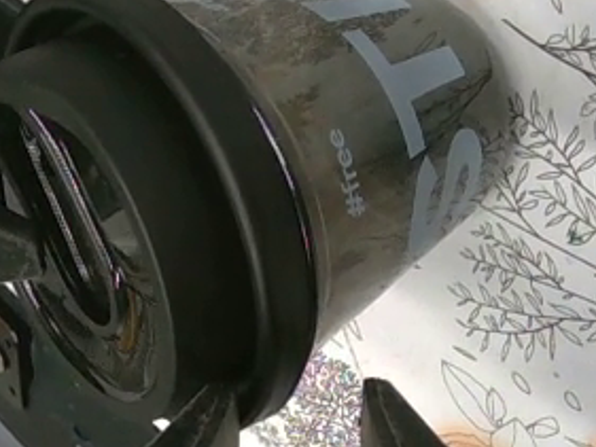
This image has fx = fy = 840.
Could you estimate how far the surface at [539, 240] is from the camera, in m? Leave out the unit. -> 0.213
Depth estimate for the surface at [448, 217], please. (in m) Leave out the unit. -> 0.185
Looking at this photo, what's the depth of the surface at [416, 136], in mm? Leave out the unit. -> 166
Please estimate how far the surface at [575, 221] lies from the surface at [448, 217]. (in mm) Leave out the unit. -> 39
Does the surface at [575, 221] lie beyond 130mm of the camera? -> Yes.
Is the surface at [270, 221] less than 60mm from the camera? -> No.
